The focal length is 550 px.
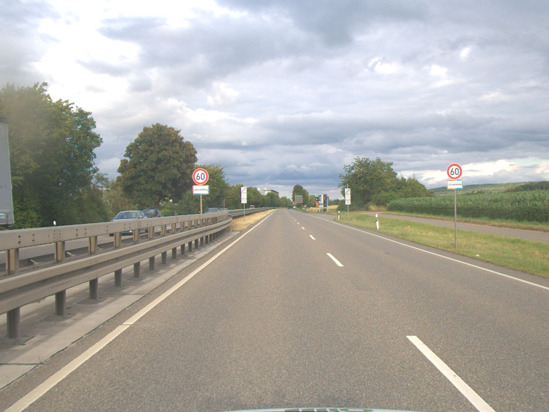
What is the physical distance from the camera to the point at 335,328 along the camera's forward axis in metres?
6.94

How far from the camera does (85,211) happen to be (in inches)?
2062

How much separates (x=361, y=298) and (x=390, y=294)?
713 millimetres

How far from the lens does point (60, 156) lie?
1704 inches

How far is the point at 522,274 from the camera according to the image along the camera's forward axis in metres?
12.3

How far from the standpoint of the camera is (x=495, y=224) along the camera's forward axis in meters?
35.4

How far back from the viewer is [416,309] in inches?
326

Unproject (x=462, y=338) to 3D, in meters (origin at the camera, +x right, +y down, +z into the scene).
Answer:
(2.20, 1.48, 6.40)

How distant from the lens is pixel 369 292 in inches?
389

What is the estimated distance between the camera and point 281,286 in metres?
10.6

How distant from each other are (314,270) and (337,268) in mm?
638

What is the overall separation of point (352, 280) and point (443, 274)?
2.41 metres

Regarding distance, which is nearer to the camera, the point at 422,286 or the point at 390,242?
the point at 422,286

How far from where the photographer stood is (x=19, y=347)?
19.9 ft

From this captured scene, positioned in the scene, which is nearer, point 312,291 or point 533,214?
point 312,291

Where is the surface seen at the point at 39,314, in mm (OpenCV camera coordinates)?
(-3285, 1447, 7915)

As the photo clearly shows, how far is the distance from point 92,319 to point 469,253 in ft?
42.7

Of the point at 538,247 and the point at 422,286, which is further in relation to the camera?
the point at 538,247

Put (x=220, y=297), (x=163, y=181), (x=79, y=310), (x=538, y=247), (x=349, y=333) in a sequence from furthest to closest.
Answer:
(x=163, y=181) → (x=538, y=247) → (x=220, y=297) → (x=79, y=310) → (x=349, y=333)

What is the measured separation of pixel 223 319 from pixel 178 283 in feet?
11.8

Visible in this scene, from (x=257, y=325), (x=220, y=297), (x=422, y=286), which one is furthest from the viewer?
(x=422, y=286)

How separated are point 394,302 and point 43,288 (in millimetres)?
5155

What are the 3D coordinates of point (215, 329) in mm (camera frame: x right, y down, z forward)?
(-717, 1452, 6869)
